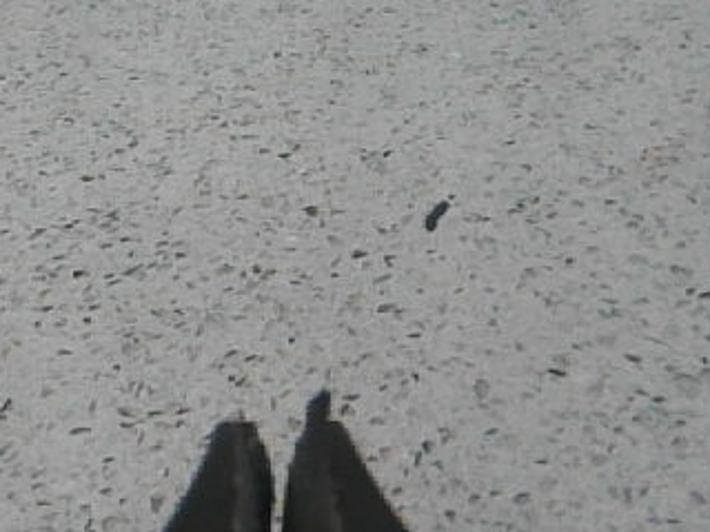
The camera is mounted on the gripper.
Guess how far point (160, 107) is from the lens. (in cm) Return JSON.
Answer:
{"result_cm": 26.6}
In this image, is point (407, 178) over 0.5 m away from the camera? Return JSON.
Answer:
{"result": false}
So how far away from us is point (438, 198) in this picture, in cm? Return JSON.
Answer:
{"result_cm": 22.9}
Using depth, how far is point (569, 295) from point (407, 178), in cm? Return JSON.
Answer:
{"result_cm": 4.9}
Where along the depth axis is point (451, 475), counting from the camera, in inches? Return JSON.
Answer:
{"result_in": 6.8}
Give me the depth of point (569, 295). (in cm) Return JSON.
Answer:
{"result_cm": 20.3}
